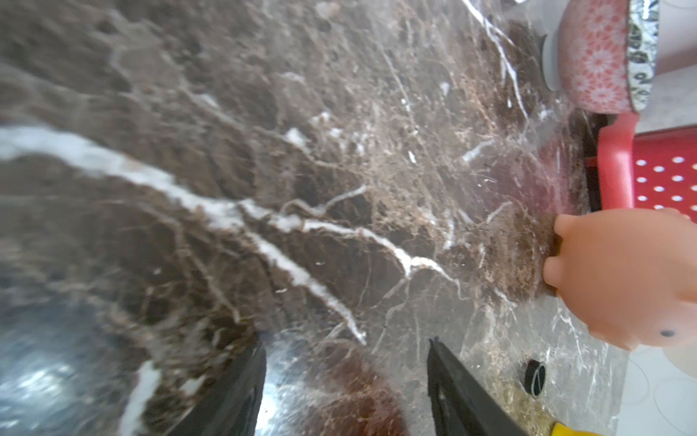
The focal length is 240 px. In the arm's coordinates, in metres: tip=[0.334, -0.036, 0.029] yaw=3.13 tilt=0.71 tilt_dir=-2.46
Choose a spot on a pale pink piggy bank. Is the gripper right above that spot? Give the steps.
Pale pink piggy bank: at (620, 273)
Where the gripper would land: (320, 332)
Error right in the picture ≈ 0.254 m
Error up in the picture ≈ 0.002 m
Picture right, in the arm's axes = (cos(yaw), sin(yaw)) = (cos(3.13), sin(3.13)) = (-1.000, 0.012)
Picture up, in the arm's axes = (-sin(yaw), cos(yaw)) = (-0.012, -1.000)
Move = error right × picture right + error up × picture up = 0.254 × (-1.000, 0.012) + 0.002 × (-0.012, -1.000) = (-0.254, 0.001) m
New position = tip + move = (0.334, -0.036) + (-0.254, 0.001) = (0.080, -0.035) m
Distance to move = √((-0.254)² + 0.001²) = 0.254 m
Lined up (within 0.02 m)? 0.254 ≥ 0.02, so no
